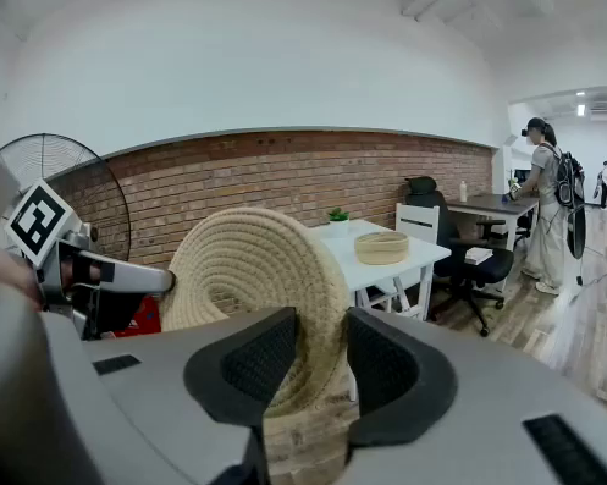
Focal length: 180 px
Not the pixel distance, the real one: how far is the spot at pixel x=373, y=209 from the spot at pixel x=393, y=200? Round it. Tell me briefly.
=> From the spot at pixel x=373, y=209 to the spot at pixel x=393, y=200 it is 25cm.
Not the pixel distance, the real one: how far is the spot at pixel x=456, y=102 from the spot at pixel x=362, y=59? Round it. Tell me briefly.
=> From the spot at pixel x=456, y=102 to the spot at pixel x=362, y=59 it is 127cm.
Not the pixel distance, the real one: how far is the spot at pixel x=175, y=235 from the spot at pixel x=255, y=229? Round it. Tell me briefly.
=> From the spot at pixel x=175, y=235 to the spot at pixel x=255, y=229 it is 131cm.
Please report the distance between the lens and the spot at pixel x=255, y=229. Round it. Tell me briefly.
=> Relative to the camera, the spot at pixel x=255, y=229 sits at a depth of 15cm.
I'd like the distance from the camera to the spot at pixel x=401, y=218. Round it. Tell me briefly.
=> The z-distance from the camera to the spot at pixel x=401, y=218 is 132cm.
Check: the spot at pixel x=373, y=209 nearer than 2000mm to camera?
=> yes
